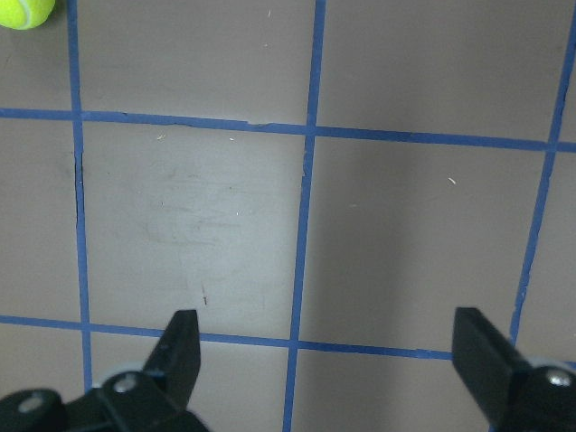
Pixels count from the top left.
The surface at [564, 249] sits 43.7 centimetres from the camera.
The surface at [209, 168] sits 44.0 centimetres from the camera.
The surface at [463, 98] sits 40.9 centimetres from the camera.
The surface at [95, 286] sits 48.0 centimetres from the camera.
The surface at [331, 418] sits 50.0 centimetres from the camera.
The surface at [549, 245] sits 43.7 centimetres from the camera.
